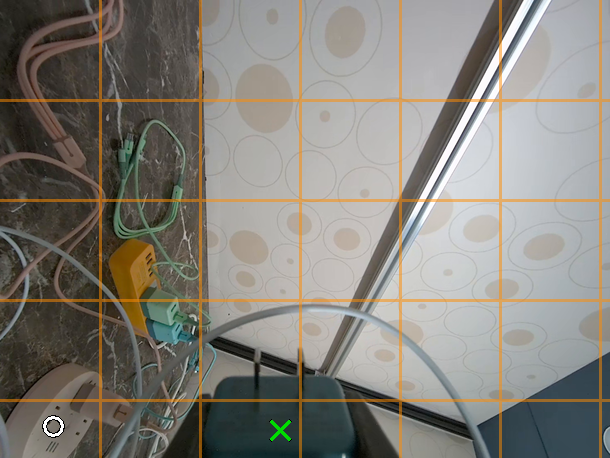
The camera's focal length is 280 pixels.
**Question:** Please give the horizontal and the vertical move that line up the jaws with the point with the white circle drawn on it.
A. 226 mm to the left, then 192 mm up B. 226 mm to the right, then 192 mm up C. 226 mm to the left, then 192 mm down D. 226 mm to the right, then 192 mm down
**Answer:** C.

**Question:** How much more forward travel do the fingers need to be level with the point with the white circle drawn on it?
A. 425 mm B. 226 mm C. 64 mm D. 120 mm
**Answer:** D.

